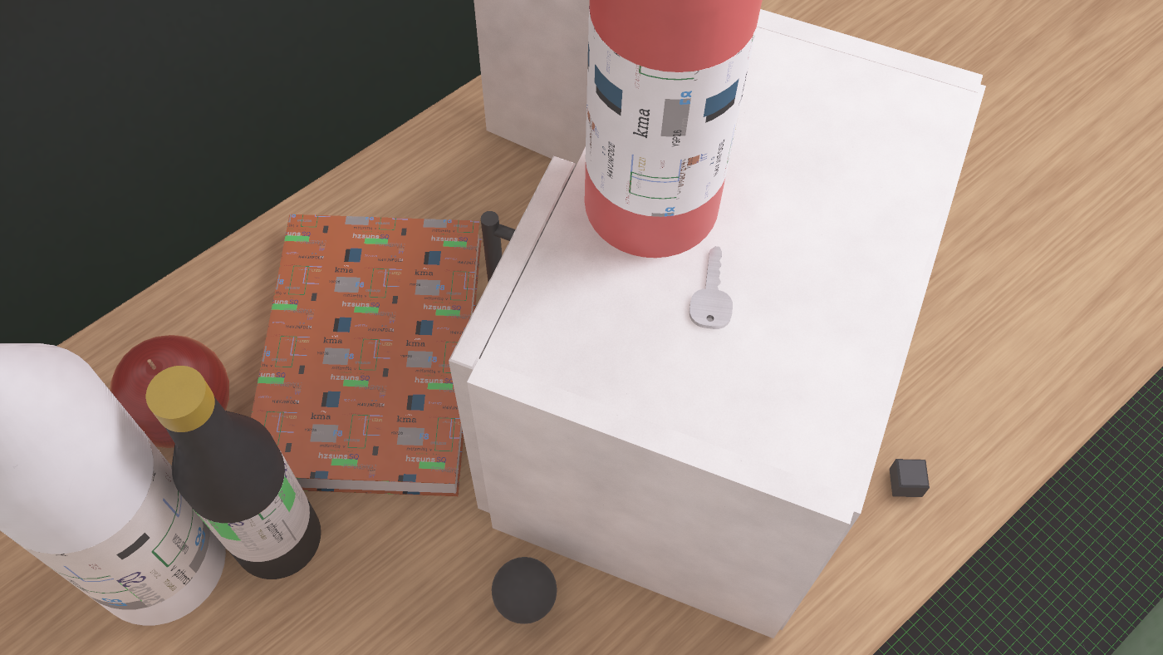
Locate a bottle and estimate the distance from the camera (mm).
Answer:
[234, 477], 634 mm

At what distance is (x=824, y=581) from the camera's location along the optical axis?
77.0 cm

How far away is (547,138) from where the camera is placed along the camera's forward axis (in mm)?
914

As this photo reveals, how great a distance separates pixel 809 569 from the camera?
2.037 feet

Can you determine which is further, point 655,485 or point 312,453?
point 312,453

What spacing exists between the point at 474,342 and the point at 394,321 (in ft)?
0.829

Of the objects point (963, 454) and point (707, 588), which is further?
point (963, 454)

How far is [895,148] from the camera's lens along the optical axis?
66.0 cm

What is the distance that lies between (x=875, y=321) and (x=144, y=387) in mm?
474

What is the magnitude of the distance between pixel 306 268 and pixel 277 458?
0.228m

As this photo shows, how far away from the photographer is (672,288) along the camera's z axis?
24.11 inches

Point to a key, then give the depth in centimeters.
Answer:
(711, 297), 60.7 centimeters

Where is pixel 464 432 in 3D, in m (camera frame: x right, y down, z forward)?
(-0.069, 0.062, 0.672)

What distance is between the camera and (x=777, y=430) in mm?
573

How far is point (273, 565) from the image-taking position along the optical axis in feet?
2.435

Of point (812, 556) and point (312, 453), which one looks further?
point (312, 453)

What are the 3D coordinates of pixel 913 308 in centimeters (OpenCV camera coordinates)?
(17.8, -1.0, 60.8)

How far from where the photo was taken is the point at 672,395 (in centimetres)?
58.2

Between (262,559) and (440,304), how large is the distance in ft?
0.735
